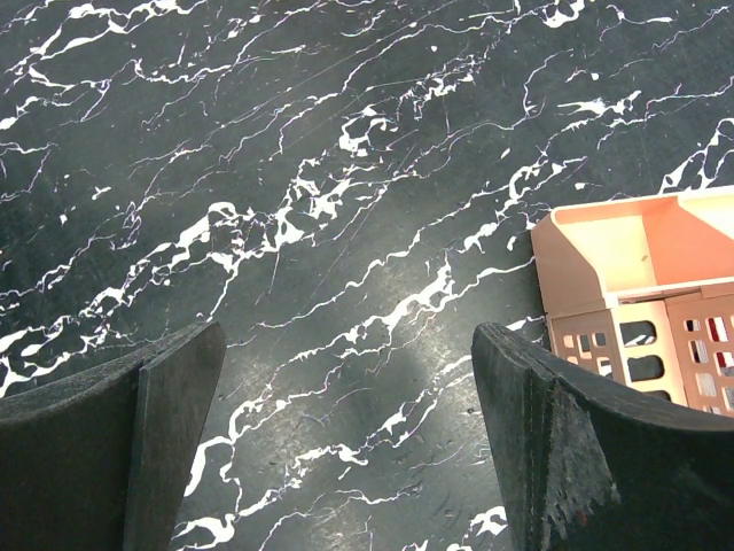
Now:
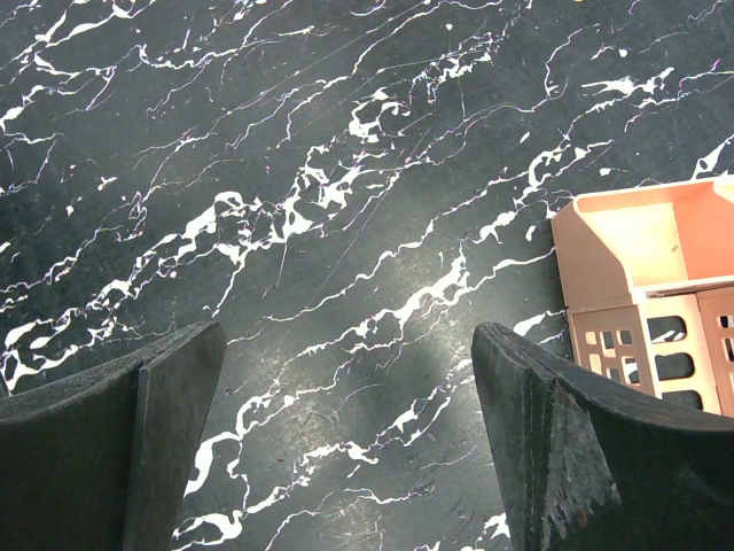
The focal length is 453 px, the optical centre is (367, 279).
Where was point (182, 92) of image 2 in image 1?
[177, 105]
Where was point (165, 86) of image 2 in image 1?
[160, 100]
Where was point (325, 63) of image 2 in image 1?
[316, 80]
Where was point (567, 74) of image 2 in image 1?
[544, 94]
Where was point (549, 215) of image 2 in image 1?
[529, 226]
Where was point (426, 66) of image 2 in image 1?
[412, 84]
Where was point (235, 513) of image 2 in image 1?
[228, 517]
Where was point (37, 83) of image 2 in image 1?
[31, 94]
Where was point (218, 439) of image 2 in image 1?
[211, 443]
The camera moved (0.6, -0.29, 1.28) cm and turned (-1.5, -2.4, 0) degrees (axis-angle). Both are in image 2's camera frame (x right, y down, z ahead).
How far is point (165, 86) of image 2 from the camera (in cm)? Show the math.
Match in image 1: (160, 100)
Lens distortion: small
Corrected for the turn = (160, 100) rotated by (1.5, 2.4, 0) degrees = (180, 90)
Disparity in x = 180 − 165 = 15 px
Pixels from centre = 180 − 367 = -187 px
Depth = (focal length × move right − pixels from centre × move ahead) / disparity = (453 × 0.6 − (-187) × 1.28) / 15 = (271.8 − (-239.36)) / 15 = 511.16 / 15 = 34.1 cm
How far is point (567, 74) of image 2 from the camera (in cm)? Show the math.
Match in image 1: (544, 94)
Lens distortion: small
Corrected for the turn = (544, 94) rotated by (1.5, 2.4, 0) degrees = (568, 77)
Disparity in y = 77 − 74 = 3 px, too small to triangulate
Depth ≈ 32.2 cm
